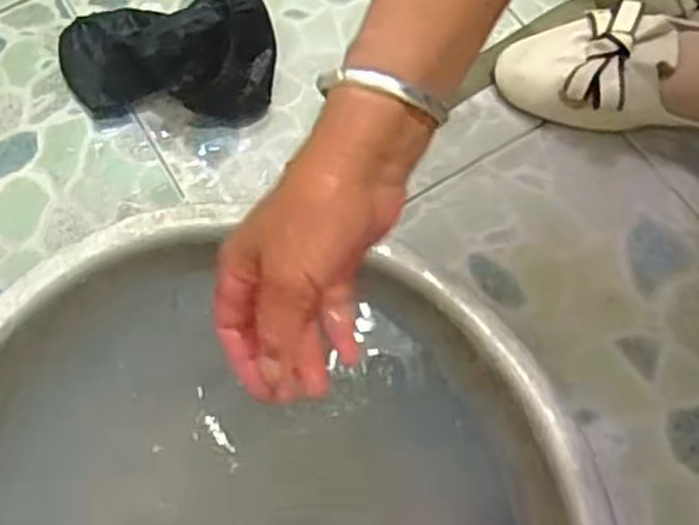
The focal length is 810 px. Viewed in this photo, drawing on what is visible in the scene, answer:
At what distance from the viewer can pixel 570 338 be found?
0.575 m

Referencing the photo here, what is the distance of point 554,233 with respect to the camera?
0.597m

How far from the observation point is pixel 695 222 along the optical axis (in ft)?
1.993

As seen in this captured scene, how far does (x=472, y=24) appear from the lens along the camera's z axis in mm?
345

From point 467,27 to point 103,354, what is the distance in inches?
10.80

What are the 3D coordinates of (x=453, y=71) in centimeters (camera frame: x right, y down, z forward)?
(4.4, -8.4, 35.3)

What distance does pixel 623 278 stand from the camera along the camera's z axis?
59.2 centimetres

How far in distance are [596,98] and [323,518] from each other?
0.334m

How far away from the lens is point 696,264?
23.60 inches

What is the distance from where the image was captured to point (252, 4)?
567 millimetres

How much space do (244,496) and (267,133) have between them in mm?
247

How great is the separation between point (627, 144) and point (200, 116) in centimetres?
30.9

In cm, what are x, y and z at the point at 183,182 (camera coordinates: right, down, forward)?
(-12.1, -5.8, 57.7)

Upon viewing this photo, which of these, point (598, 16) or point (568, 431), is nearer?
point (568, 431)

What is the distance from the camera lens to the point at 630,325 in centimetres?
58.0

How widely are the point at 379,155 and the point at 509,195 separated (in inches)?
10.73

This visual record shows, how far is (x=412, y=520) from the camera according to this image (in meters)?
0.532

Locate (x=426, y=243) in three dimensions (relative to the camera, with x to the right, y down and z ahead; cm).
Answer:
(5.0, -1.6, 58.1)
